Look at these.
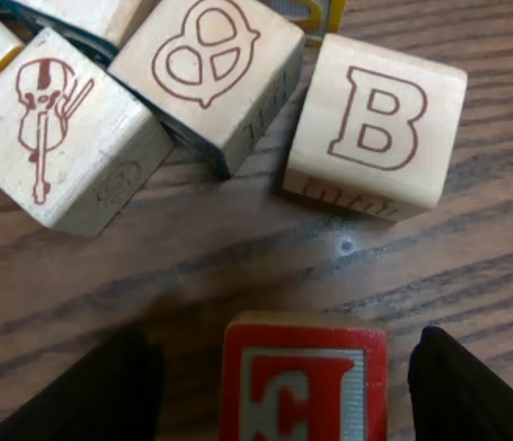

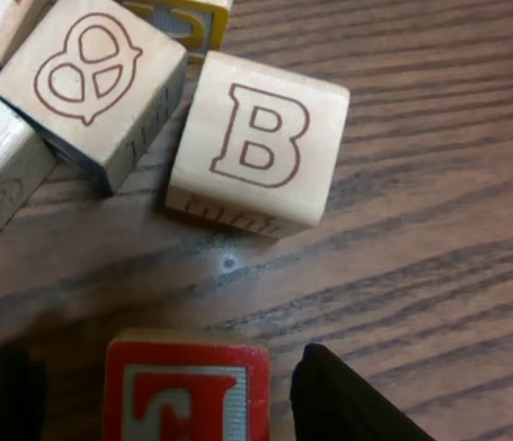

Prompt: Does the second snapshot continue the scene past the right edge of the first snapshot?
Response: yes

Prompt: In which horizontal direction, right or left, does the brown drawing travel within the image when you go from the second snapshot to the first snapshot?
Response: right

